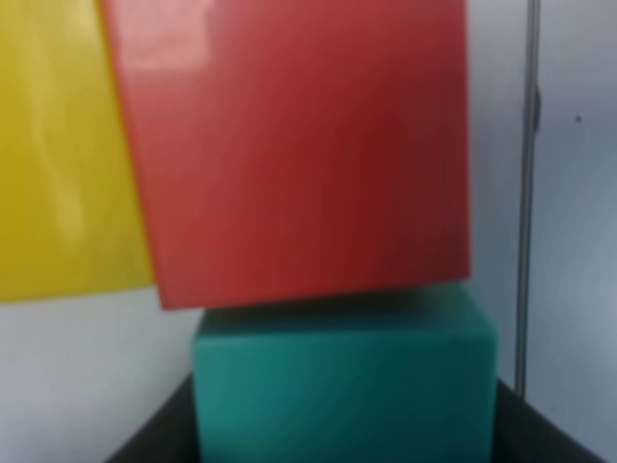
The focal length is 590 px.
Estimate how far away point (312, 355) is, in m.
0.086
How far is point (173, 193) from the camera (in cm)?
7.8
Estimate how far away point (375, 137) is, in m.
0.077
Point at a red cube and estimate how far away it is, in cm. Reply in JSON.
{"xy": [300, 145], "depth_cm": 7.7}
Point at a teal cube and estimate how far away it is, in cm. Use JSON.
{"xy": [342, 377], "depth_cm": 8.7}
